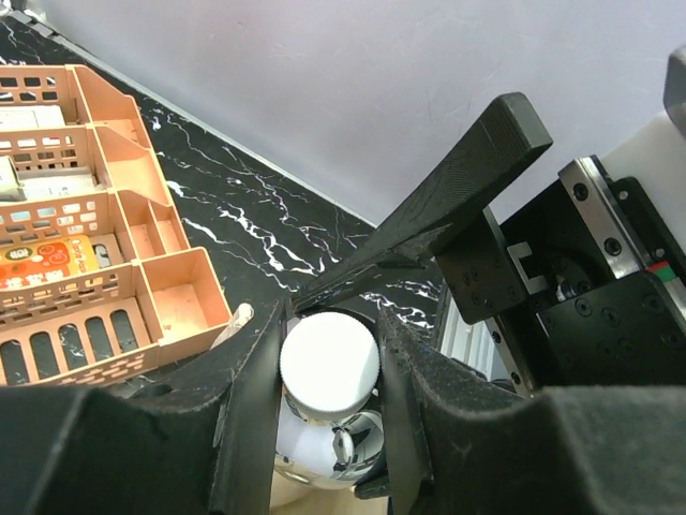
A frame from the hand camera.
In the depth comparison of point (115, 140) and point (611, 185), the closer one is point (611, 185).
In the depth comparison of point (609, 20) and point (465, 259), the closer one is point (465, 259).
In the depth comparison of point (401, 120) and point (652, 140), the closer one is point (652, 140).
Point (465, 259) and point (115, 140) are 42.4 centimetres apart.
